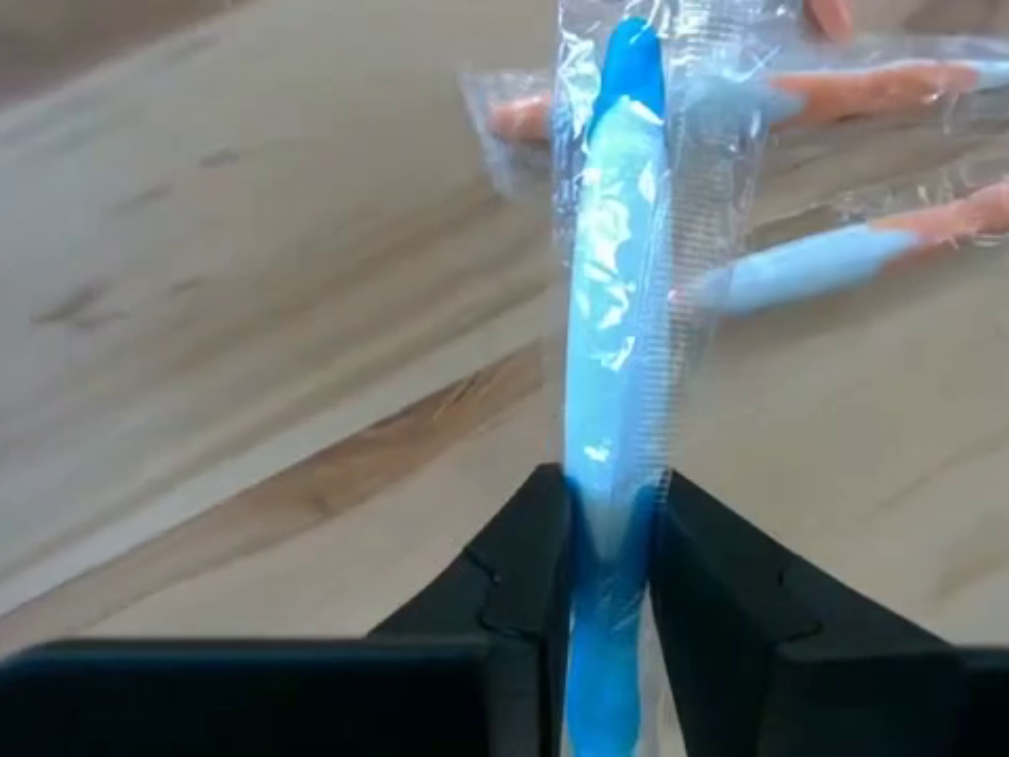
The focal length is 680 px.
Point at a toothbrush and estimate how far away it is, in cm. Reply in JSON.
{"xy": [614, 440], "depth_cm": 9.1}
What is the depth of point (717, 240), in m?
0.167
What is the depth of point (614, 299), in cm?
9.1
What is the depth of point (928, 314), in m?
0.189
